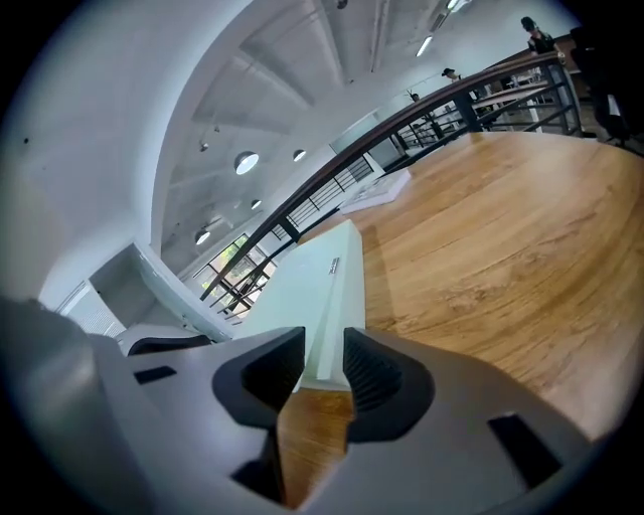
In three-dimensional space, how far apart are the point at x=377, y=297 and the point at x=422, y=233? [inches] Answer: It comes to 5.4 in.
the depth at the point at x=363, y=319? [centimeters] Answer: Maybe 18.8 cm.
